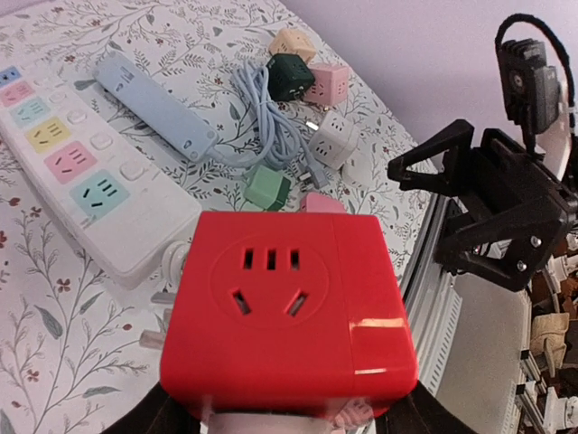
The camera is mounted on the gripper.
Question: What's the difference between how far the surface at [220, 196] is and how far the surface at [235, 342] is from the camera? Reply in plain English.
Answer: The surface at [220, 196] sits 10.9 inches further back.

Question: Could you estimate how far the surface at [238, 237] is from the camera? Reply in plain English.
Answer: Close to 3.5 inches.

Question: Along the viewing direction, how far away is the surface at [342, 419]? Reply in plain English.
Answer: It's roughly 2.7 inches from the lens.

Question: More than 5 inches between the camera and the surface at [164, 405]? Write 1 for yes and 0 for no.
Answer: 0

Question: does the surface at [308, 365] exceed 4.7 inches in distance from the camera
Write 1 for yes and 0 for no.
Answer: 0

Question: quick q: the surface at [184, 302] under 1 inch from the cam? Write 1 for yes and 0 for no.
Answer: 0

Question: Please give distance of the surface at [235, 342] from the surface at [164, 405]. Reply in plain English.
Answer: approx 1.0 inches

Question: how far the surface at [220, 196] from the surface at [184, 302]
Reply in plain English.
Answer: Roughly 10.9 inches.

